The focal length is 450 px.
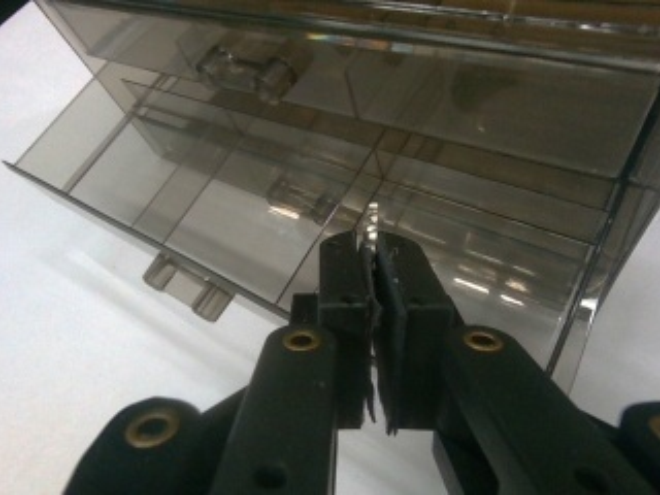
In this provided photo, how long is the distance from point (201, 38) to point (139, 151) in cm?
10.8

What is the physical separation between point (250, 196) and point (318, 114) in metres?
0.090

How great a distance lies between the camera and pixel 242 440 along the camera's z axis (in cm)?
5.4

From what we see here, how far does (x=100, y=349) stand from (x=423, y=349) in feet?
0.588

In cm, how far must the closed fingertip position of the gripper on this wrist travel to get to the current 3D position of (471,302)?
7.8

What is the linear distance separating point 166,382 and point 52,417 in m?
0.056

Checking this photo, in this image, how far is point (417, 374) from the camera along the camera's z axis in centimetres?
8.0

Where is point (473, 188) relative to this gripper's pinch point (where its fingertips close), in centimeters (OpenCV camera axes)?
(3.8, -2.7, 2.7)

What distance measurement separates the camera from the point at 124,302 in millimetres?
216

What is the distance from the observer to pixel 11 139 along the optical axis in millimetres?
321

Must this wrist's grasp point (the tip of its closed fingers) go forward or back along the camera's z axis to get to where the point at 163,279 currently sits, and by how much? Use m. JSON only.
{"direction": "forward", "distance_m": 0.037}

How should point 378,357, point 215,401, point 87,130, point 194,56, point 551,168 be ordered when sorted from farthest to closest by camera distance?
point 87,130 → point 215,401 → point 194,56 → point 551,168 → point 378,357

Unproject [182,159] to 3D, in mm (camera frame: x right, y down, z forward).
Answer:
(-85, -50, 254)

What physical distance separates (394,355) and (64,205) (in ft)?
0.841

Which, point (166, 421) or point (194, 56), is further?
point (194, 56)

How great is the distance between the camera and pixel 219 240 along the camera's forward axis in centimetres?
22.1

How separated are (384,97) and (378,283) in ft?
0.190

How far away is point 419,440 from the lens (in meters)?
0.153

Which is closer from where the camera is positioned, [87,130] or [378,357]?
[378,357]

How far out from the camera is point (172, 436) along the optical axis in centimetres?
5.7

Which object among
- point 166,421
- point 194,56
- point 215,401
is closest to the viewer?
point 166,421

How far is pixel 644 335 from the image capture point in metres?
0.152

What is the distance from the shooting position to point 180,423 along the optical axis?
0.193ft

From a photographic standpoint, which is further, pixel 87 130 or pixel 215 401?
pixel 87 130

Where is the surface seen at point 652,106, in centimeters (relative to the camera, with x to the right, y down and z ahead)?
(6.1, -2.7, 8.5)

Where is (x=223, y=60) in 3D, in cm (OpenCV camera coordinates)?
(-3.5, -6.1, 14.4)

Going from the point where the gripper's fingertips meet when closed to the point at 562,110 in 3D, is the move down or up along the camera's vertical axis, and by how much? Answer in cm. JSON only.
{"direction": "up", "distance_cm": 3.8}
